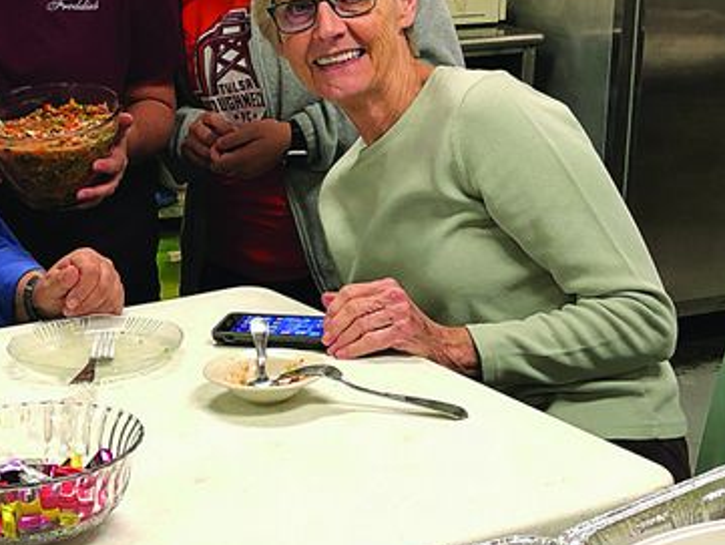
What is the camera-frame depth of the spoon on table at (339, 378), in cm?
169.9
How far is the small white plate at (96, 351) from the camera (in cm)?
192.1
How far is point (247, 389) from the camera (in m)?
1.726
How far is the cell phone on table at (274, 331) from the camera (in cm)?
193.3
